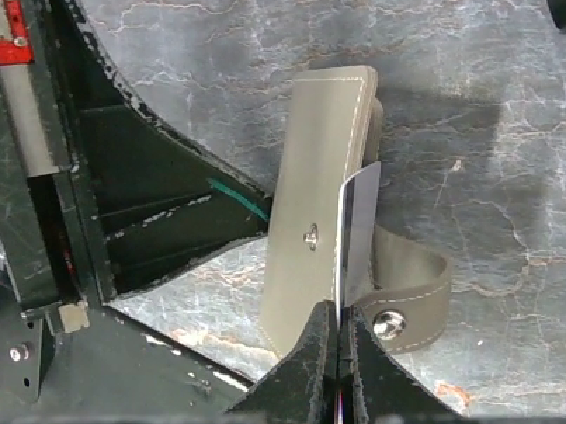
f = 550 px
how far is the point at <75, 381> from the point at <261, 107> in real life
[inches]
Somewhere around 8.1 in.

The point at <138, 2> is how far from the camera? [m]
0.273 m, roughly.

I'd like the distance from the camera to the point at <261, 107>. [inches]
It's 9.5 in away.

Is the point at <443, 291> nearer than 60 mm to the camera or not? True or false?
false

